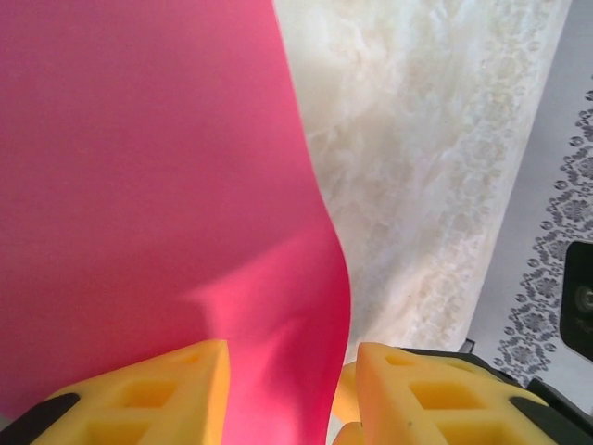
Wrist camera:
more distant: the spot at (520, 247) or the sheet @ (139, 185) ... The spot at (520, 247)
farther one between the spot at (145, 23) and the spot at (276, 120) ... The spot at (276, 120)
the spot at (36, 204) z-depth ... 6.1 cm
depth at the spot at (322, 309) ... 14.3 cm
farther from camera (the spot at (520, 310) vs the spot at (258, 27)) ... The spot at (520, 310)
